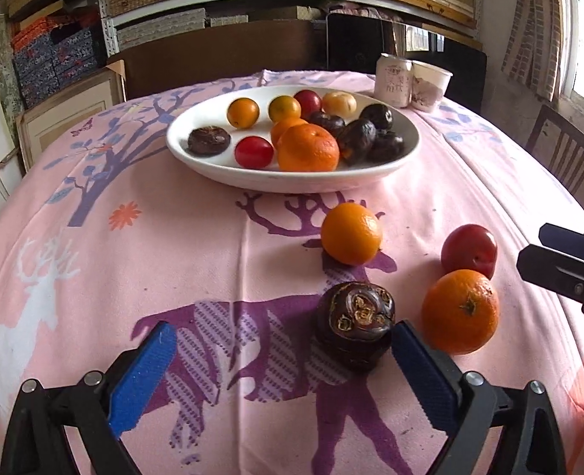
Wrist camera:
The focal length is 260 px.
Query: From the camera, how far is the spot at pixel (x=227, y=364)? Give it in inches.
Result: 4.6 in.
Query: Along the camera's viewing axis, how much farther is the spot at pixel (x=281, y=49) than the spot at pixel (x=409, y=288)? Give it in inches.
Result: 29.8 in.
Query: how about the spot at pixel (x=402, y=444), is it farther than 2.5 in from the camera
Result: Yes.
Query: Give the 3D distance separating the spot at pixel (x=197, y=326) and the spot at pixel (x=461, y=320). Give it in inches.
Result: 5.3 in.
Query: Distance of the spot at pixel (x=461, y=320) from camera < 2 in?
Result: No.
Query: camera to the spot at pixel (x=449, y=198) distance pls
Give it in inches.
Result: 8.3 in.
